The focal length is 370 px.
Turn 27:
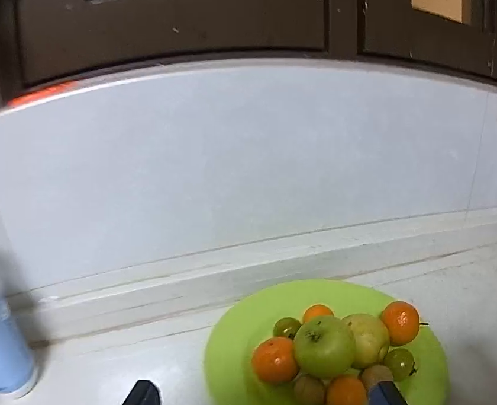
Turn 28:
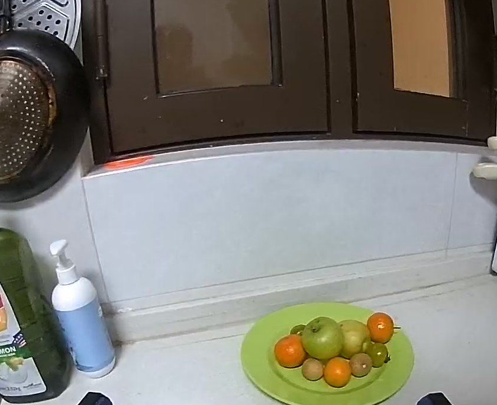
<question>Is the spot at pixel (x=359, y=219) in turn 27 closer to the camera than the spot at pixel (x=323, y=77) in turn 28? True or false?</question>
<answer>true</answer>
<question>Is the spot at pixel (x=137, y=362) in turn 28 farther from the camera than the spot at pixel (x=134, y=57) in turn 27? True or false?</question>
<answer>true</answer>
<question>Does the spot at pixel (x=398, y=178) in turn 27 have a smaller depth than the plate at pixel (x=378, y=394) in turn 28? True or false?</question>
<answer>false</answer>
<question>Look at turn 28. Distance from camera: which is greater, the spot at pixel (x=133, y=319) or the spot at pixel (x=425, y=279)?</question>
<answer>spot at pixel (x=425, y=279)</answer>
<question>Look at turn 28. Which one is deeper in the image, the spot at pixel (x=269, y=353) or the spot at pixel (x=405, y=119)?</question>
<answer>spot at pixel (x=405, y=119)</answer>
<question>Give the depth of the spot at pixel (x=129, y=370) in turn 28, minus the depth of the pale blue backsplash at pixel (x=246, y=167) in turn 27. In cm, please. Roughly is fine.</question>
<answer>7</answer>
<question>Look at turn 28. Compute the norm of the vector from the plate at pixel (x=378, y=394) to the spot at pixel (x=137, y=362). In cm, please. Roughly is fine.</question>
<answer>32</answer>
